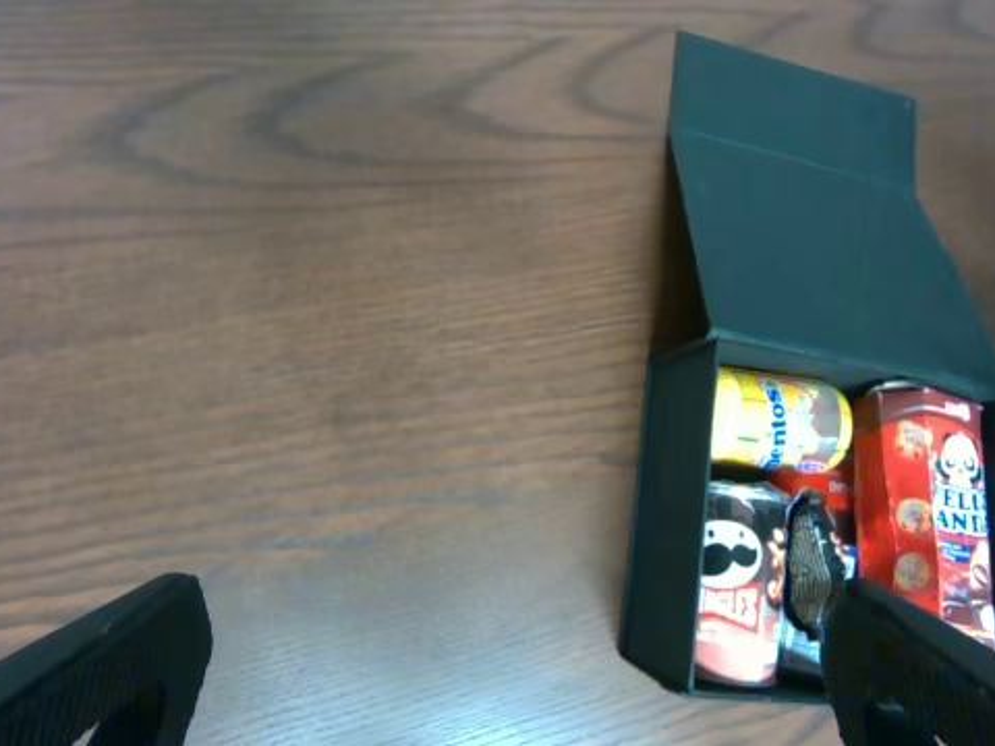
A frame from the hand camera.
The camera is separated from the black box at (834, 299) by 39.1 cm.
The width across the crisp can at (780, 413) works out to 5.0 cm.
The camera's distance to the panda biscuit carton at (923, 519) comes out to 35.4 cm.
